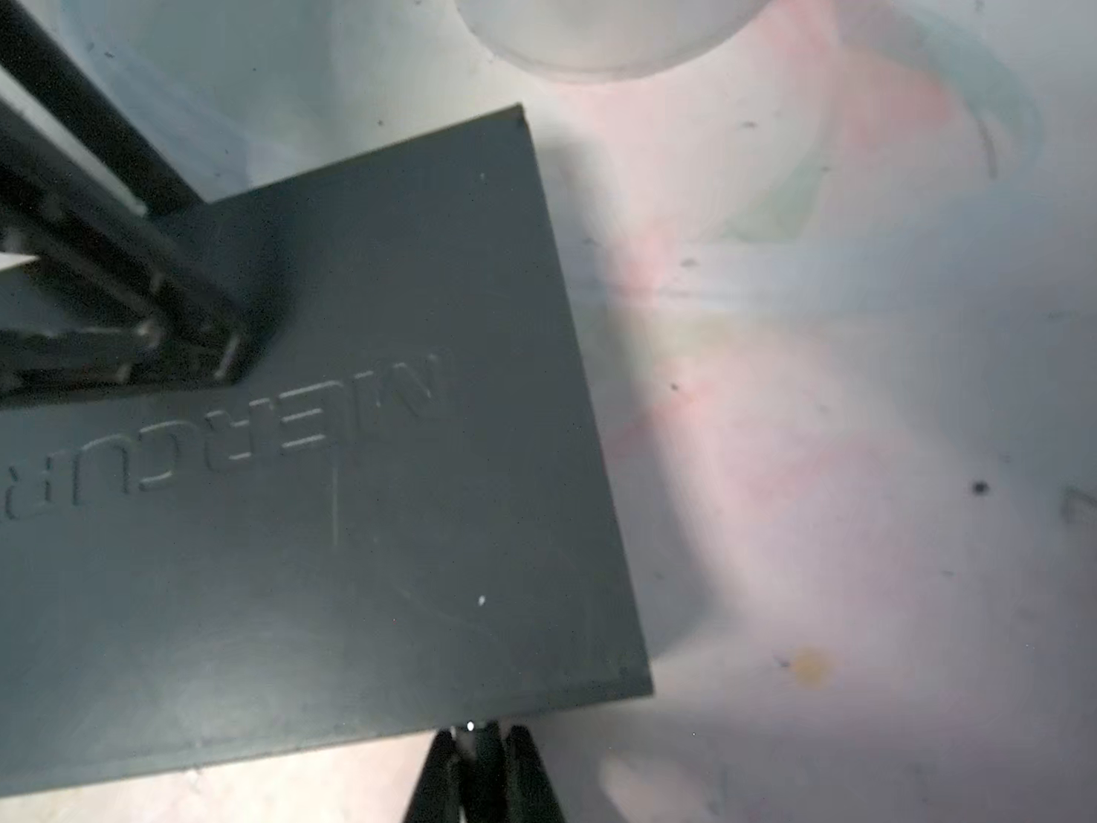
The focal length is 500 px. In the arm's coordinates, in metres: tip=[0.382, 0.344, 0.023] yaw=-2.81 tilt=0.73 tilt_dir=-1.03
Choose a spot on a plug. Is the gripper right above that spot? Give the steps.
Plug: pixel (471, 727)
Where the gripper would land: (470, 754)
Gap right in the picture ≈ 0.003 m
Gap up in the picture ≈ 0.008 m
Picture right, in the arm's axes = (cos(yaw), sin(yaw)) = (cos(-2.81), sin(-2.81)) = (-0.946, -0.326)
Picture up, in the arm's axes = (-sin(yaw), cos(yaw)) = (0.326, -0.946)
Move = gap right * picture right + gap up * picture up = 0.003 * (-0.946, -0.326) + 0.008 * (0.326, -0.946) = (0.000, -0.009) m
Goal = tip + move = (0.382, 0.344) + (0.000, -0.009) = (0.382, 0.335) m
Distance to move = sqrt(0.000^2 + (-0.009)^2) = 0.009 m
Lined up (within 0.02 m)? 0.009 < 0.02, so yes
